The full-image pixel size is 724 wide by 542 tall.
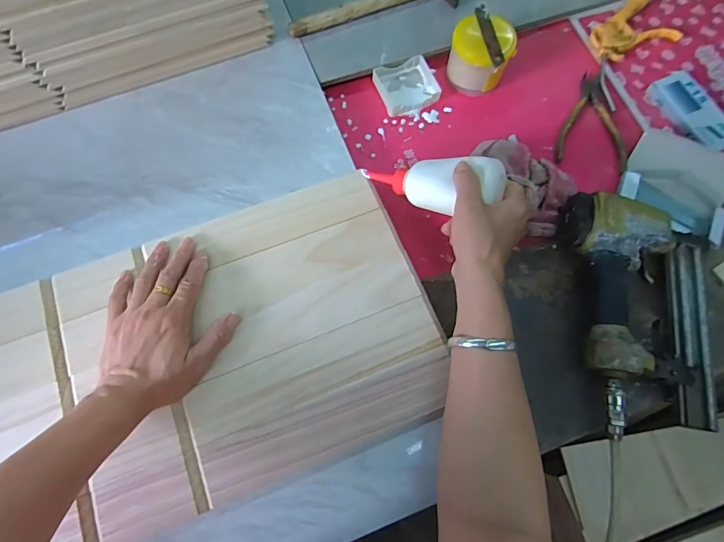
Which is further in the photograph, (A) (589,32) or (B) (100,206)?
(A) (589,32)

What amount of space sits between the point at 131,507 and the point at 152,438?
0.060 metres

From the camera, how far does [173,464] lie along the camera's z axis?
381 mm

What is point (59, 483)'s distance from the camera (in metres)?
0.301

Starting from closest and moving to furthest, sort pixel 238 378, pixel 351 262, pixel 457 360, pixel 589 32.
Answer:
pixel 457 360 → pixel 238 378 → pixel 351 262 → pixel 589 32

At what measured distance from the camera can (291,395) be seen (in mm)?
401

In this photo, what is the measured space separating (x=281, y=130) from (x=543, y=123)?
354 mm

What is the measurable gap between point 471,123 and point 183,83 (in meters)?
0.391

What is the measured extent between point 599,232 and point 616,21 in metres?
0.371

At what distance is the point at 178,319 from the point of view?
0.391 m

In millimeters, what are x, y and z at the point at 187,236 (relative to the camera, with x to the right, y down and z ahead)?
(-197, -39, 450)

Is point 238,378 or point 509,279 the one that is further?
point 509,279

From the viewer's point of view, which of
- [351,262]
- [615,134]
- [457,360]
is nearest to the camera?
[457,360]

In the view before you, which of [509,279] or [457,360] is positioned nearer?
[457,360]

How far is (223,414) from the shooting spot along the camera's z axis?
39.6cm

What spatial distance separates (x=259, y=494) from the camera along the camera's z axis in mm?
380

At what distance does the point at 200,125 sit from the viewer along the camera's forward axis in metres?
0.508

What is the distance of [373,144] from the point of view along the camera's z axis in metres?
0.530

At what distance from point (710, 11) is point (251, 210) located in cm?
74.1

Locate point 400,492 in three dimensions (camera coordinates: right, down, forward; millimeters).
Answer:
(37, 213, 383)

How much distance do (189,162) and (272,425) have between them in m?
0.326

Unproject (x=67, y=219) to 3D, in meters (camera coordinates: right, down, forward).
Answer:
(-0.347, -0.061, 0.468)

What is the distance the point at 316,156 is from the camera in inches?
19.45
